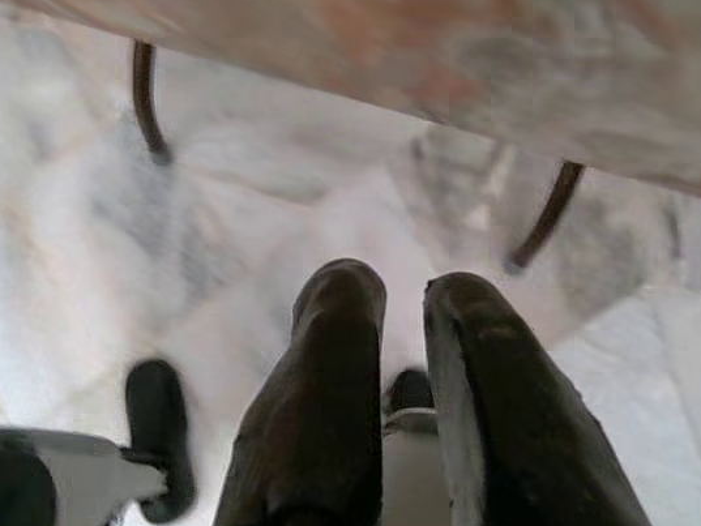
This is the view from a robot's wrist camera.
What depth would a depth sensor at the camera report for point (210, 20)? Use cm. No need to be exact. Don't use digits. Thirty-two centimetres
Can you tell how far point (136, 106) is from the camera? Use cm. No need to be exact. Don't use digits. Fifty-nine centimetres
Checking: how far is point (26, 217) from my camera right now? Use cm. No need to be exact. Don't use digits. Seventy centimetres
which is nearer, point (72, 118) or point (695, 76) Point (695, 76)
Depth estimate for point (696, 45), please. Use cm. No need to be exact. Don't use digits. Twenty-one centimetres
